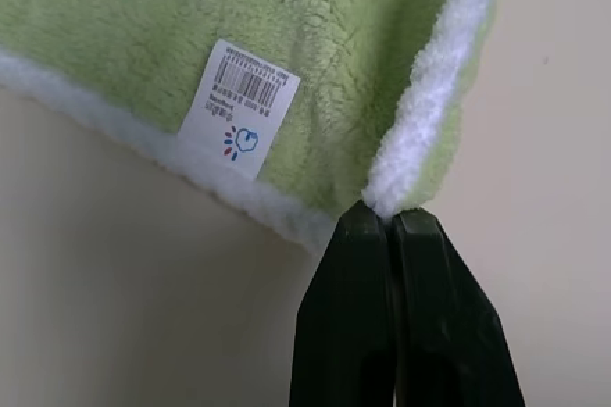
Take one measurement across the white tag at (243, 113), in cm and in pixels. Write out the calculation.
True size ≈ 2.4 cm
Endpoints: (197, 92), (278, 129)
Apparent size = √((278 - 197)² + (129 - 92)²) = 89 px
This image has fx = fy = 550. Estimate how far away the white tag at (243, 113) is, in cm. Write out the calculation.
Depth = focal length · true size / apparent size = 550 · 2.4 / 89 = 14.8 cm
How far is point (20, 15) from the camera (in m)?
0.158
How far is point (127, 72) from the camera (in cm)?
15.7
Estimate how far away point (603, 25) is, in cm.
18.7
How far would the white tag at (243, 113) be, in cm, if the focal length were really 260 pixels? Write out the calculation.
Depth = focal length · true size / apparent size = 260 · 2.4 / 89 = 7.0 cm
